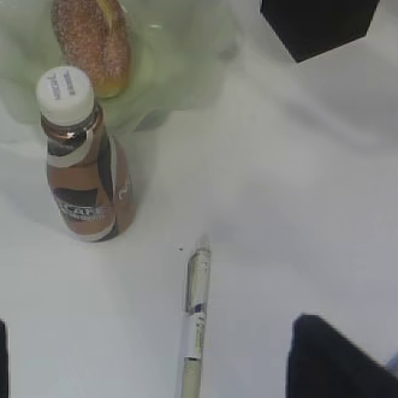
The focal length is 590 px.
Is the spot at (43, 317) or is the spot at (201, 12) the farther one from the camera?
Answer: the spot at (201, 12)
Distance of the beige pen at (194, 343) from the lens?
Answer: 16.4 inches
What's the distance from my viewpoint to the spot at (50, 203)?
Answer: 18.6 inches
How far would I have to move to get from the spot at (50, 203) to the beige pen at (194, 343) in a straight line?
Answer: 6.4 inches
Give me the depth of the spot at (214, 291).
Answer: 17.5 inches
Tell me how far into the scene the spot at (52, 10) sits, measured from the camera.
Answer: 19.6 inches
